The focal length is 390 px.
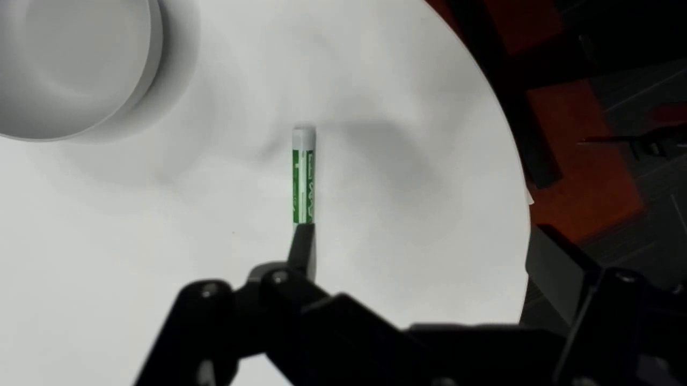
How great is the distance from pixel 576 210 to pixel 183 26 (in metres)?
1.198

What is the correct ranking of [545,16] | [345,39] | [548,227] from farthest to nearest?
[545,16] > [345,39] > [548,227]

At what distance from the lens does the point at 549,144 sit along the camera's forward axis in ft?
3.731

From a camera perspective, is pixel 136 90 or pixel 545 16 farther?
pixel 545 16

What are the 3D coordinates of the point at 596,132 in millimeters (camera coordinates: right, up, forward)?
(717, 180, 1129)

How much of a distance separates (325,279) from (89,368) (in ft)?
0.824

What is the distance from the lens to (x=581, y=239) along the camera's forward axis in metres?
1.199

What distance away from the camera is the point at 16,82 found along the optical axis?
1.089 ft

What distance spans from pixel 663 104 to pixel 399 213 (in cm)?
116.8

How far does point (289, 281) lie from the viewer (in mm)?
114

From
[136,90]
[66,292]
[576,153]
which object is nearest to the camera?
[136,90]

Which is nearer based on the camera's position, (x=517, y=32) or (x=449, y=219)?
(x=449, y=219)

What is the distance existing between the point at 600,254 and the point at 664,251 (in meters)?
0.192

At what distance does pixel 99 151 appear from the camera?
0.351m

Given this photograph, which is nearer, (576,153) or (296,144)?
(296,144)

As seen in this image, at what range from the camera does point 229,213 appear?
1.180 feet

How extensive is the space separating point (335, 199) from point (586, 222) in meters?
1.112

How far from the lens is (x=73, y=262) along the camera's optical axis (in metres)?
0.369

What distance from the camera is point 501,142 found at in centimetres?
34.2

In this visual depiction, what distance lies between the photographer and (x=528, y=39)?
3.268 ft

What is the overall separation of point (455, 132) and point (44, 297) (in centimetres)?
41.3

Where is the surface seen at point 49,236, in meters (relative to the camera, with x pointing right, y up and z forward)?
(-0.275, -0.038, 0.365)

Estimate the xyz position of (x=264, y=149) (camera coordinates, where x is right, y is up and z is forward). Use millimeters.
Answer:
(-72, 40, 349)
